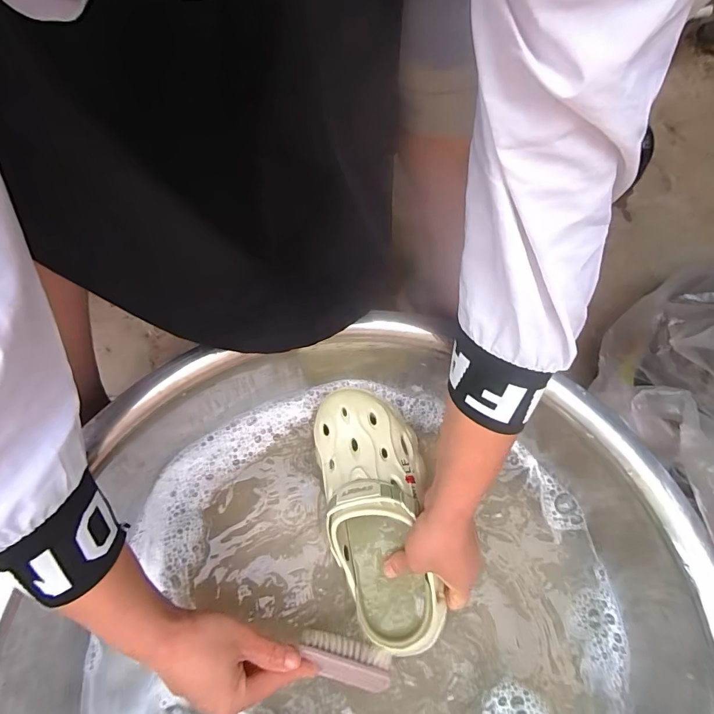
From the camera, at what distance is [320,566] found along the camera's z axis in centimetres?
44.2

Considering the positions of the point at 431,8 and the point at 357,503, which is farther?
the point at 357,503

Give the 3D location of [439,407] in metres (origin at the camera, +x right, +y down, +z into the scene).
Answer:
(0.098, 0.059, 0.492)

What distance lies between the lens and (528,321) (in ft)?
0.82

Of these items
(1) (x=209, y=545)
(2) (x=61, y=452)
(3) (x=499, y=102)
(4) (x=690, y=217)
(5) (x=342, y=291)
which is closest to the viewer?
(3) (x=499, y=102)

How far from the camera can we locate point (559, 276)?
234 mm

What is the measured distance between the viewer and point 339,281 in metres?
0.35

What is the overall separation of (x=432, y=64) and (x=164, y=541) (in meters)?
0.46

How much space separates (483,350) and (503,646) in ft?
1.07

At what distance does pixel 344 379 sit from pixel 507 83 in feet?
1.14

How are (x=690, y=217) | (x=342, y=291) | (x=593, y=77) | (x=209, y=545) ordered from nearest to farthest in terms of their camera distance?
(x=593, y=77) → (x=342, y=291) → (x=209, y=545) → (x=690, y=217)

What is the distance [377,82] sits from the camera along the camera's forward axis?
10.75 inches

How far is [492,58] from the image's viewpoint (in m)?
0.18

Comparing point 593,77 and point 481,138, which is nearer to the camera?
point 593,77

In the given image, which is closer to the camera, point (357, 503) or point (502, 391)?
point (502, 391)

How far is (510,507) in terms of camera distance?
0.45 m

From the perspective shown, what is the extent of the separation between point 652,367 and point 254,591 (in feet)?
1.55

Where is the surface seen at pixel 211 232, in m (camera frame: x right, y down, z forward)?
(-0.116, -0.099, 0.331)

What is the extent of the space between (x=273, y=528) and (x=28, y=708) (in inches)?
9.06

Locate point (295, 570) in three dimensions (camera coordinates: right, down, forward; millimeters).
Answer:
(-65, 225, 440)

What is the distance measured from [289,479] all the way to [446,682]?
0.828 ft

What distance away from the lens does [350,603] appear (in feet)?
1.37

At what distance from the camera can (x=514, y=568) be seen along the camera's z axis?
17.16 inches
